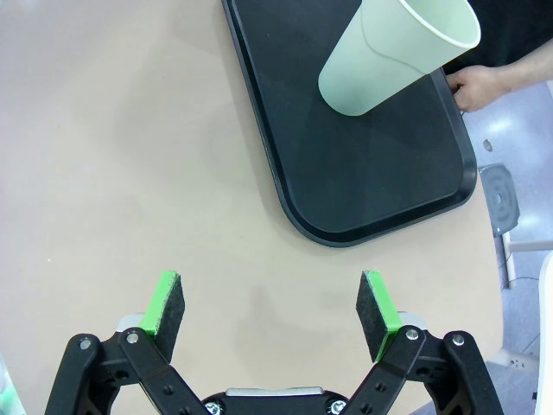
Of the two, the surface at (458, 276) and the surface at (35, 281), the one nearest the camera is the surface at (35, 281).
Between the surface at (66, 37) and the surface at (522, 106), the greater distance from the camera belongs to the surface at (522, 106).
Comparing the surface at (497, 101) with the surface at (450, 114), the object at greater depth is the surface at (497, 101).
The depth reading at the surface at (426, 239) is 325 mm.
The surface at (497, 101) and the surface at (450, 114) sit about 1646 mm from each other.
